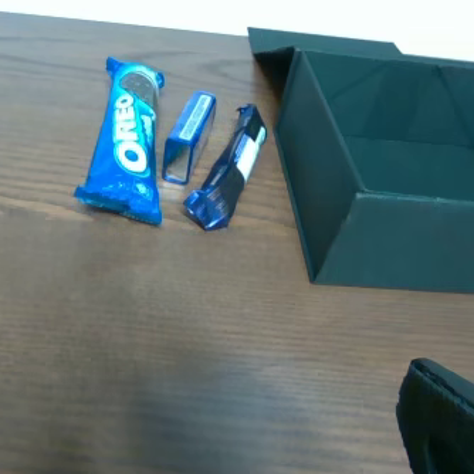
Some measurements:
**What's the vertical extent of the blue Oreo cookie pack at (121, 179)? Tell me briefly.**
It's 1.7 inches tall.

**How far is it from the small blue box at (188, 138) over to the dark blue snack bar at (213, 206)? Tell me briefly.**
Close to 2.2 inches.

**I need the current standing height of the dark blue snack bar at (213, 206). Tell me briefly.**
It's 1.3 inches tall.

